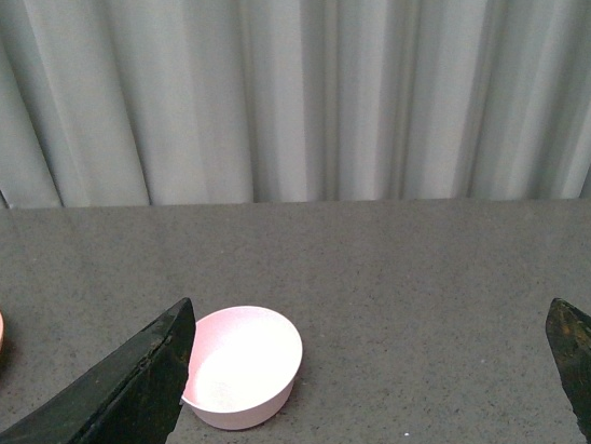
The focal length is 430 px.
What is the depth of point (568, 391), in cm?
9.1
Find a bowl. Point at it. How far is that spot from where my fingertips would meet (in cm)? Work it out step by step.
Where the fingertips would meet: at (360, 309), depth ≈ 10.0 cm
Bowl: at (246, 355), depth ≈ 44.7 cm
Forward = object depth - fingertip depth = 44.7 - 10.0 = 34.7 cm
Right of the fingertips ≈ -9.2 cm
Down from the fingertips ≈ 12.7 cm
Total distance = √(forward² + right² + down²) = √(34.7² + (-9.2)² + 12.7²) = 38.1 cm
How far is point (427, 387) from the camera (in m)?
0.415
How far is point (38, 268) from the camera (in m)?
0.574
